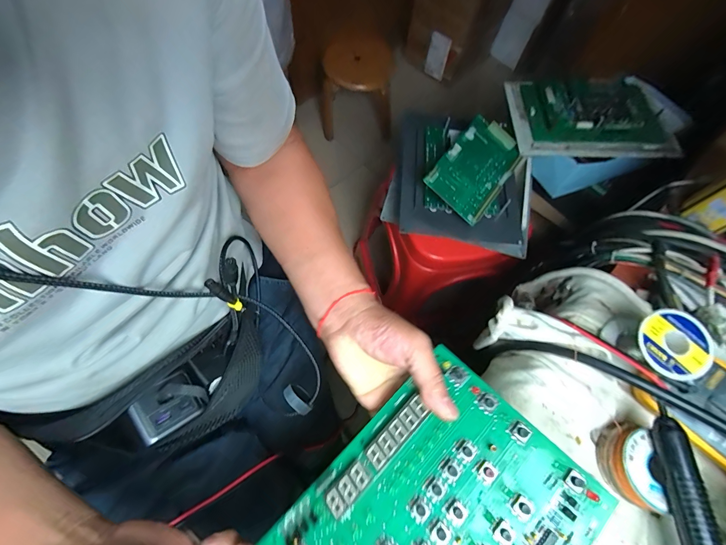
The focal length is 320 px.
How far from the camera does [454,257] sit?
2.143ft

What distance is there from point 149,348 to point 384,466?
0.23 meters

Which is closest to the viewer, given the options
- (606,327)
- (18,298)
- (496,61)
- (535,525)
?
(18,298)

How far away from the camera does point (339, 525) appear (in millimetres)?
241

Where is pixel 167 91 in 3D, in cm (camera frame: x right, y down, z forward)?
(-11.3, -10.4, 18.5)

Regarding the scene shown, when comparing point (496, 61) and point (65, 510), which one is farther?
point (496, 61)

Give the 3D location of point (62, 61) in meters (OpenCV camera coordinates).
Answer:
(-0.134, -0.094, 0.144)

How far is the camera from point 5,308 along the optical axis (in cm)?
18.5

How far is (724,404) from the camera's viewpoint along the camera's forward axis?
31.1cm

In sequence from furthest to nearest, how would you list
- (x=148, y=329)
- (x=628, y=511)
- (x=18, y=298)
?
1. (x=628, y=511)
2. (x=148, y=329)
3. (x=18, y=298)

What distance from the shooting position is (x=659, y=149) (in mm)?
606

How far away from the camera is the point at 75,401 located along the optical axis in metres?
0.28

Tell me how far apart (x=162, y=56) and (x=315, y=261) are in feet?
0.60

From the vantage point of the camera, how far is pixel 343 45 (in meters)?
1.12

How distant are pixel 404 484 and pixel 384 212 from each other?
1.700 feet

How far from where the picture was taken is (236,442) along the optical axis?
379 mm

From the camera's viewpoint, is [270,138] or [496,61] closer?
[270,138]

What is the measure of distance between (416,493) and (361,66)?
4.107ft

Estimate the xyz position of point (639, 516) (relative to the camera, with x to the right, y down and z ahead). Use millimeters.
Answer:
(261, 230, 303)

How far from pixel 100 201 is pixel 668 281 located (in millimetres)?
596

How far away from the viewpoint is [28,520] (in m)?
0.23

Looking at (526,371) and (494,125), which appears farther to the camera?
(494,125)

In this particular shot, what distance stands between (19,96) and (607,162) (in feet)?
2.64
